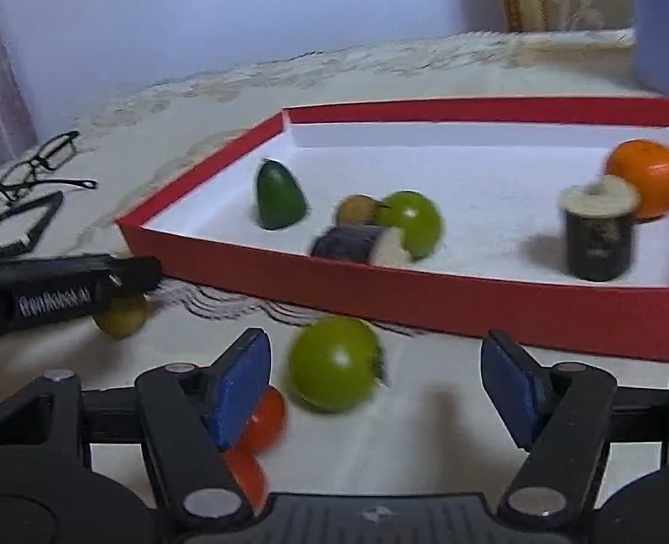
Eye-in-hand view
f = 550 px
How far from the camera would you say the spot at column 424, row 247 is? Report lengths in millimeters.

Approx. 257 mm

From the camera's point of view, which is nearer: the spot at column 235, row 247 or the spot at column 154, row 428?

The spot at column 154, row 428

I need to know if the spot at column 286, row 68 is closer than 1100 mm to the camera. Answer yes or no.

Yes

